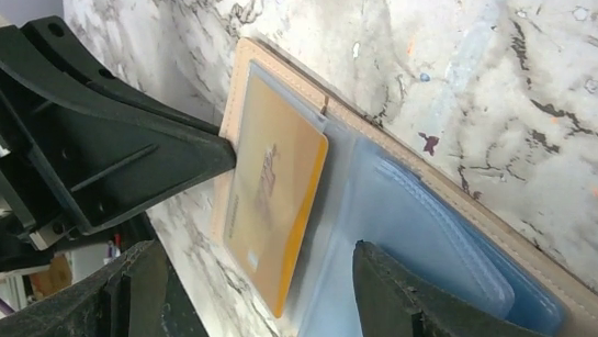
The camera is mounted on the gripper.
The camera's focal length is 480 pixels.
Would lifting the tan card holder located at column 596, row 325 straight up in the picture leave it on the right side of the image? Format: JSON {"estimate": "yes"}
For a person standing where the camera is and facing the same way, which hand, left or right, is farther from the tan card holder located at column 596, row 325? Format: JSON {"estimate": "left"}
